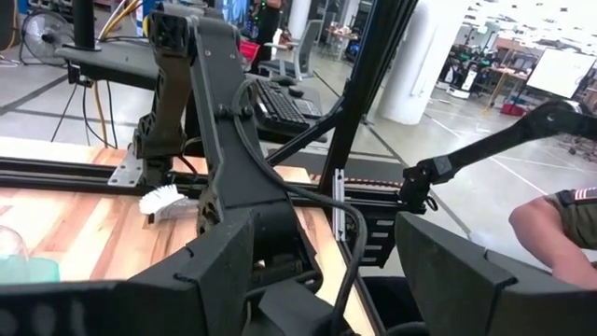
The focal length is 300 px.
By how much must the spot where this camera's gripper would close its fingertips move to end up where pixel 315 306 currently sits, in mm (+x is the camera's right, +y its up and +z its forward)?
(-1, -68, 84)

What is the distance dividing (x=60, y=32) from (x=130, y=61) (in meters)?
3.23

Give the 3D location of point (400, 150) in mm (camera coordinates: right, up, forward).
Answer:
(1094, 221, 3319)

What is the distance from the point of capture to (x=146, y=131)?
51.3cm

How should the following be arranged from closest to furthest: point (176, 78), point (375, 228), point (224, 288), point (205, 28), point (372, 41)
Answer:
point (224, 288)
point (205, 28)
point (176, 78)
point (372, 41)
point (375, 228)

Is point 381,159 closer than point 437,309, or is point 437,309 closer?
point 437,309

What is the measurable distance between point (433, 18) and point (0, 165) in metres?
3.98

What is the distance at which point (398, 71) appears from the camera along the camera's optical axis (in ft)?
12.85

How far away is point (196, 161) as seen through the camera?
0.74m

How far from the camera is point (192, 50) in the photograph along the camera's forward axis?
0.28m

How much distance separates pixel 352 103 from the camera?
58.2 centimetres

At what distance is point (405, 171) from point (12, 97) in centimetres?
322.2

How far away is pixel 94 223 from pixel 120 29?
2.828 feet

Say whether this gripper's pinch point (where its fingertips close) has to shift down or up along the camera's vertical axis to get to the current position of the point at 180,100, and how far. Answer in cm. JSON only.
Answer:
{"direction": "up", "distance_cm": 12.5}

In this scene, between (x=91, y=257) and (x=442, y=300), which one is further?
(x=91, y=257)

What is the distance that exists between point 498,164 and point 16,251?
4.48m

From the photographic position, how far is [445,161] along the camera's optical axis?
68.8 centimetres

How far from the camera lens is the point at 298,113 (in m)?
0.94

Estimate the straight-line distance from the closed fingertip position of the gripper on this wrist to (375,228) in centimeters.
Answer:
67.7

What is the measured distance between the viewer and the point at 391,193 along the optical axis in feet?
2.60

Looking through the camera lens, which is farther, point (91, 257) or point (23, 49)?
point (23, 49)

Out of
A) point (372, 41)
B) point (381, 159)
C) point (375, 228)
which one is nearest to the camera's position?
point (372, 41)

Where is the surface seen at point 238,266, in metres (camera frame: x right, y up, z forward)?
(-0.017, -0.026, 0.083)

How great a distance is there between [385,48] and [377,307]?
45.7 centimetres

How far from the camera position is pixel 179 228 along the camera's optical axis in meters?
0.54

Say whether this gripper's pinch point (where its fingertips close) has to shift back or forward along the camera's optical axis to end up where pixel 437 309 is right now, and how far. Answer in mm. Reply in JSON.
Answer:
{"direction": "back", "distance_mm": 30}

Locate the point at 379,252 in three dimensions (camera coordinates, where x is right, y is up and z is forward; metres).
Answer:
(0.207, -0.217, 0.800)
